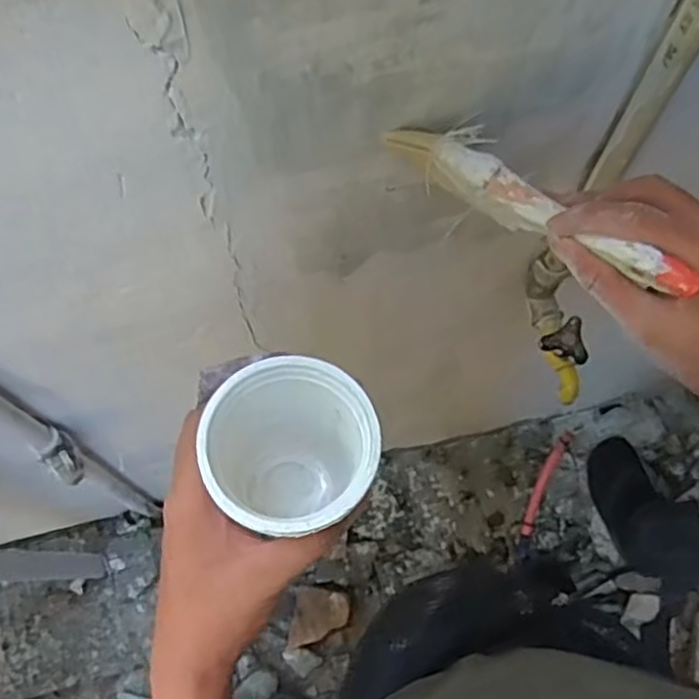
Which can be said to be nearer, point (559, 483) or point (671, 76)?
point (671, 76)

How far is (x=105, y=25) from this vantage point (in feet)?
1.06

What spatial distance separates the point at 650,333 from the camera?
1.262ft

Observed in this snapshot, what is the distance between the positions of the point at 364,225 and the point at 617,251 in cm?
23.4

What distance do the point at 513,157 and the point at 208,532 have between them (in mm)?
343

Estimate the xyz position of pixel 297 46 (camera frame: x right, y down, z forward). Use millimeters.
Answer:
(-27, -156, 377)

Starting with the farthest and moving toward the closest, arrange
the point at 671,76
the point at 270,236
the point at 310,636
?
the point at 310,636 > the point at 270,236 > the point at 671,76

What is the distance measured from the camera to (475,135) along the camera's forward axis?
0.43m

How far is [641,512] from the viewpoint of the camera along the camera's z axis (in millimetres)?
1454

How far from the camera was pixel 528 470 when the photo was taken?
145.0 centimetres

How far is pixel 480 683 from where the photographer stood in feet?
1.28

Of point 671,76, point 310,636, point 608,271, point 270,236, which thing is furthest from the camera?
point 310,636

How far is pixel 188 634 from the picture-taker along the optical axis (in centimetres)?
36.1

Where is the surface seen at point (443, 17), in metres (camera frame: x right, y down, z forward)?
(0.050, -0.176, 0.388)

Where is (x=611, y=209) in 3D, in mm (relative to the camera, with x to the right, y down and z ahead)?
(132, -70, 367)

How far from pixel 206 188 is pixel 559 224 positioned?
0.21m

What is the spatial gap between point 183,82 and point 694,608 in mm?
1414

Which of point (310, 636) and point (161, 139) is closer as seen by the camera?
point (161, 139)

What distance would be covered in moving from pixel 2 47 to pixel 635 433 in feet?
4.48

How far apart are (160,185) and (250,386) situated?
149 millimetres

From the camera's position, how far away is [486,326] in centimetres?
147.1

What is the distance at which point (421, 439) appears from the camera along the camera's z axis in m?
1.51

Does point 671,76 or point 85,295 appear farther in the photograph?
point 85,295
